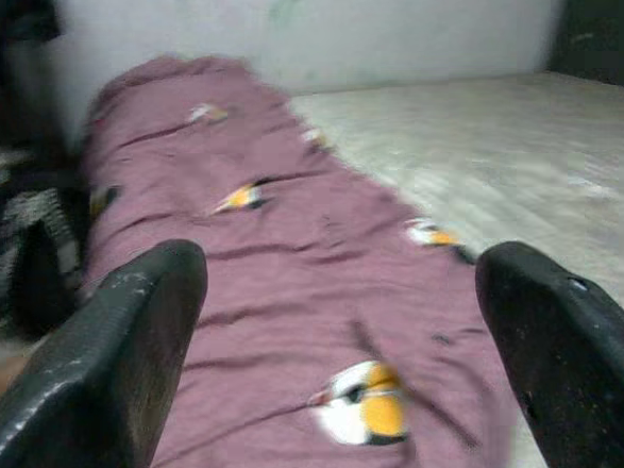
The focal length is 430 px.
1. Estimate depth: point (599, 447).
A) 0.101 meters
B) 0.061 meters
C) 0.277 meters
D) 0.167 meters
B)
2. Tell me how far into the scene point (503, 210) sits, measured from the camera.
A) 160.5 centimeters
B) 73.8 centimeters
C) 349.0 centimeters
B)
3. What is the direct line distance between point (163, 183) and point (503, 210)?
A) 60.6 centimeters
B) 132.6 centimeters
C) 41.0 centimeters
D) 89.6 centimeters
A)
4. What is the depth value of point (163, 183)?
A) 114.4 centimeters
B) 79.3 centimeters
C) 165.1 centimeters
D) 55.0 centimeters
B)
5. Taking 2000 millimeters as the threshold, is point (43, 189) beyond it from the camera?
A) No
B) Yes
A)
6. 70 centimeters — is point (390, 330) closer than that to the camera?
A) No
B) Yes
B)
